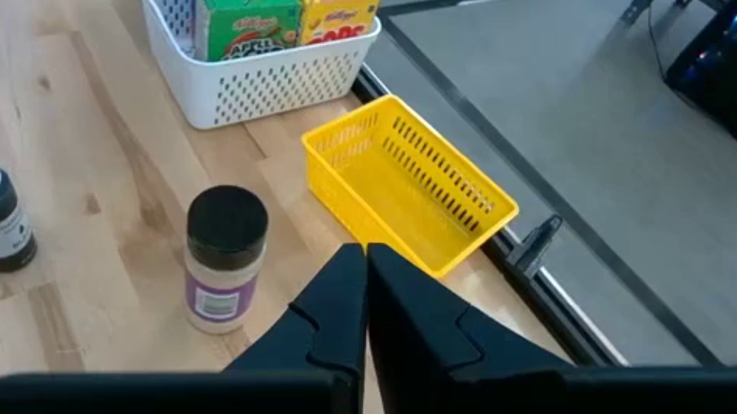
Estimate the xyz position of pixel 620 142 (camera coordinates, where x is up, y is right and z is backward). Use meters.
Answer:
(0.257, 0.988, -2.075)

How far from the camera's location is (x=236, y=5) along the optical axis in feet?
1.189

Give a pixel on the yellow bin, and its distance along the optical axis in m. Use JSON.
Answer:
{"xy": [412, 187], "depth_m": 0.467}

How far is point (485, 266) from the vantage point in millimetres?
440

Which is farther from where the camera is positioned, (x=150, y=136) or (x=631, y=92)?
(x=631, y=92)

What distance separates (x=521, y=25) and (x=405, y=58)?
0.733m

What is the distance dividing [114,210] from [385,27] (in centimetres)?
193.9

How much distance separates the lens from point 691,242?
1.829 meters

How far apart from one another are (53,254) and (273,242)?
158 millimetres

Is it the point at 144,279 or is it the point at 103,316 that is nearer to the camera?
the point at 103,316

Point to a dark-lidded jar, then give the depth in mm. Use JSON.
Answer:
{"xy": [223, 257], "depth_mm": 269}

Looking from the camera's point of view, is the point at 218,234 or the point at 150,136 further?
the point at 150,136

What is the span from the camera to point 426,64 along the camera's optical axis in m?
2.045

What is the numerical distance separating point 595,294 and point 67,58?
4.994 ft

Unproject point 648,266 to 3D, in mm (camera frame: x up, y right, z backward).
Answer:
(-189, 890, -1703)

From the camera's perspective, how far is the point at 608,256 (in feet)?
5.534

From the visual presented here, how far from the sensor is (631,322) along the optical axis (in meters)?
1.545

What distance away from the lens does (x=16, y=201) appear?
29.3 cm

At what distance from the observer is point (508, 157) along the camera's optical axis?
1838mm

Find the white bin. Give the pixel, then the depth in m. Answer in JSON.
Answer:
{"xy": [254, 67], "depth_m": 0.399}
